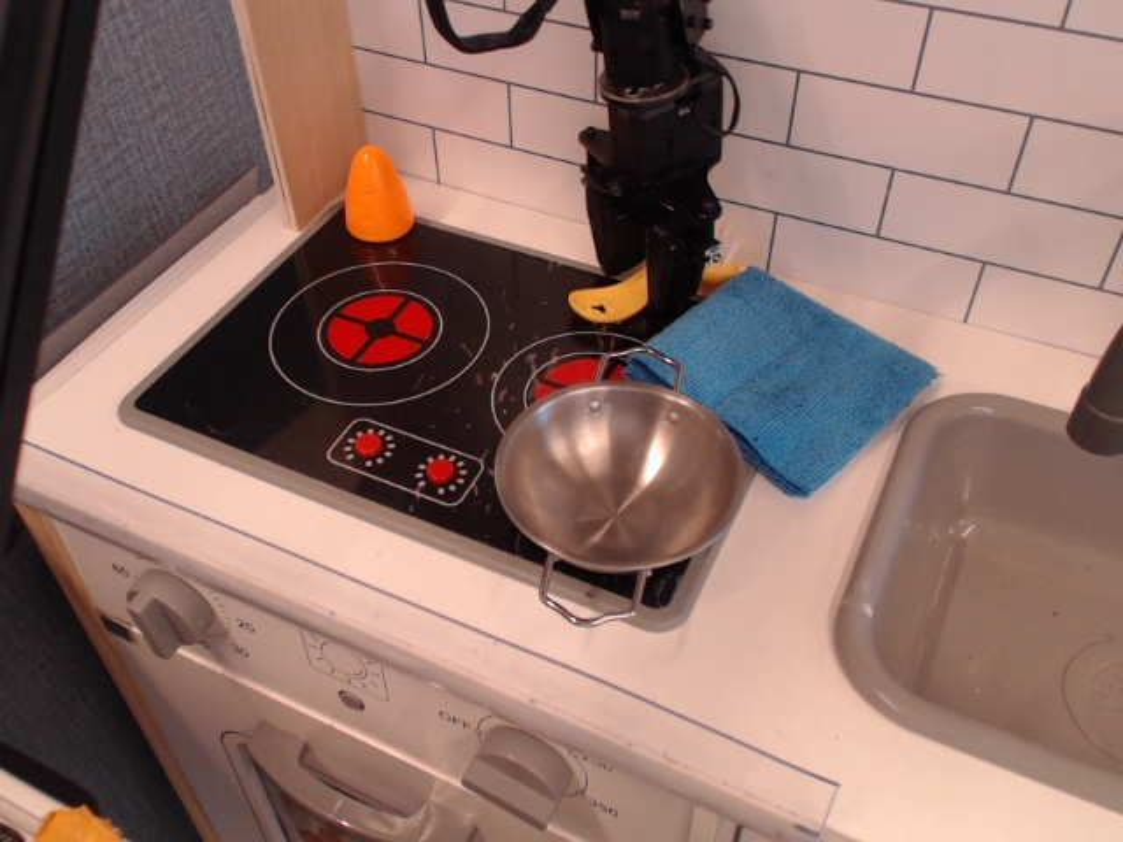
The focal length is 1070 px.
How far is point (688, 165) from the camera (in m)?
0.492
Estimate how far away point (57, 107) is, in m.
0.173
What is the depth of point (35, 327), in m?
0.181
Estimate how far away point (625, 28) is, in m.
0.445
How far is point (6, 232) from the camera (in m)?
0.170
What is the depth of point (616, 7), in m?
0.441
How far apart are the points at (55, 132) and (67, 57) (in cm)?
1.2
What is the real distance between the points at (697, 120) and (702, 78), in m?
0.019
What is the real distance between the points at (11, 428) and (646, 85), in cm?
33.8
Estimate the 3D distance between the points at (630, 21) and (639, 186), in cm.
7.5
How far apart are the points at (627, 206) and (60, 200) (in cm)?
36.6
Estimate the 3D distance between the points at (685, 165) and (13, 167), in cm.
36.2
